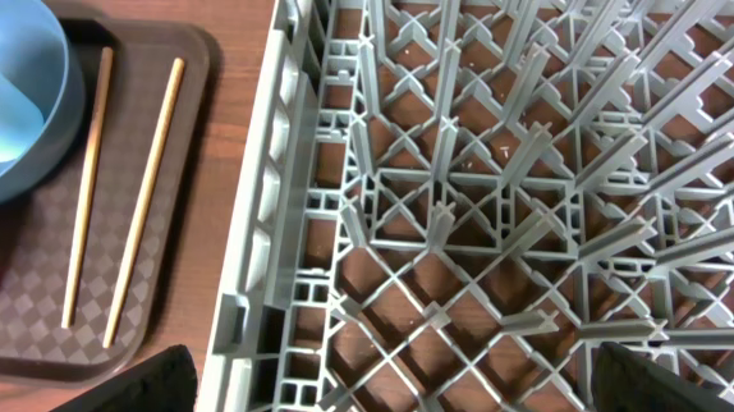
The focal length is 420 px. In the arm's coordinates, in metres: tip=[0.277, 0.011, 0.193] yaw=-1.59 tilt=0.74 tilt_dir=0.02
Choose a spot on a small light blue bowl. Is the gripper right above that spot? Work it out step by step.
Small light blue bowl: pixel (26, 51)
Where the gripper would land: (396, 369)
Error right in the picture ≈ -0.317 m
Error up in the picture ≈ 0.256 m
Picture right, in the arm's axes = (cos(yaw), sin(yaw)) = (cos(-1.59), sin(-1.59)) = (-0.019, -1.000)
Picture up, in the arm's axes = (-sin(yaw), cos(yaw)) = (1.000, -0.019)
Move = error right * picture right + error up * picture up = -0.317 * (-0.019, -1.000) + 0.256 * (1.000, -0.019) = (0.262, 0.312) m
New position = tip + move = (0.277, 0.011) + (0.262, 0.312) = (0.539, 0.323) m
Length of the move = sqrt(0.262^2 + 0.312^2) = 0.407 m
Lined up (within 0.02 m)? 0.407 >= 0.02, so no
